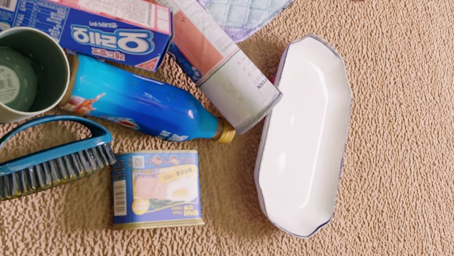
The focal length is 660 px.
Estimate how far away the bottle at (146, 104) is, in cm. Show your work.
Edges: (69, 80), (234, 130)
Actual size ≈ 19.6 cm
Apparent size = sqrt((234 - 69)^2 + (130 - 80)^2) = 172 px
Depth = focal length * actual size / apparent size = 660 * 19.6 / 172 = 75.2 cm
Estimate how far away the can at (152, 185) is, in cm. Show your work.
Edges: (111, 189), (199, 189)
Actual size ≈ 9.8 cm
Apparent size = 199 - 111 = 88 px
Depth = focal length * actual size / apparent size = 660 * 9.8 / 88 = 73.5 cm
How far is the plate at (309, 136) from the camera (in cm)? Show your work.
Edges: (324, 40), (287, 233)
Actual size ≈ 25.7 cm
Apparent size = sqrt((324 - 287)^2 + (233 - 40)^2) = 197 px
Depth = focal length * actual size / apparent size = 660 * 25.7 / 197 = 86.1 cm
